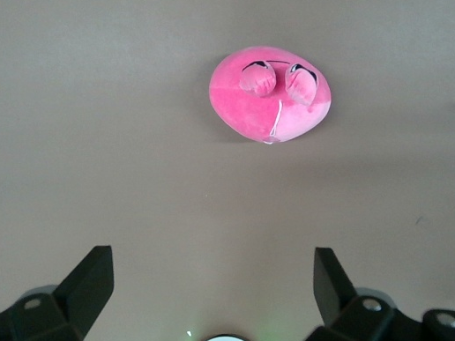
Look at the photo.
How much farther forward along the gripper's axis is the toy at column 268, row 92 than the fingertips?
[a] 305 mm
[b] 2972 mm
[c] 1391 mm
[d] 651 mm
[a] 305 mm
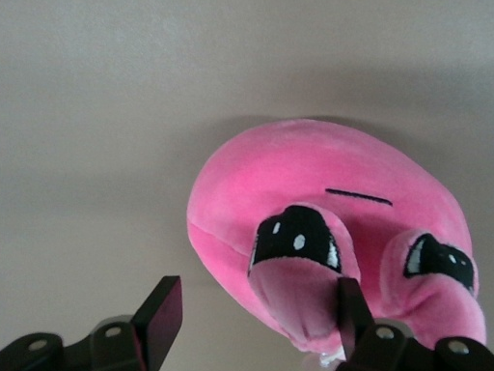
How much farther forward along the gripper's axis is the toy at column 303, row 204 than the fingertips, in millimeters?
21 mm.
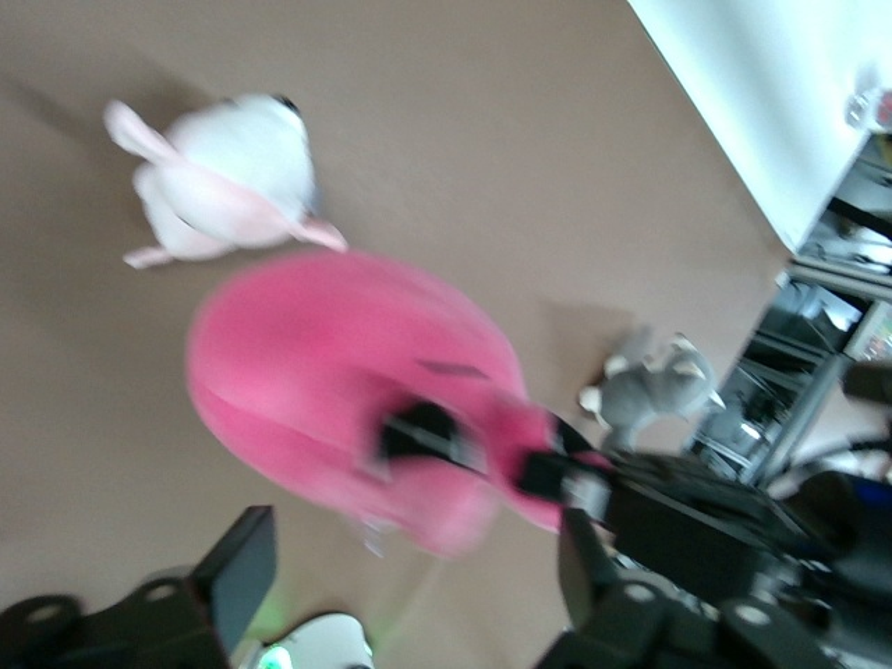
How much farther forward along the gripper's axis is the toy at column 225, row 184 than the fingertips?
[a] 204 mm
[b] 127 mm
[a] 204 mm
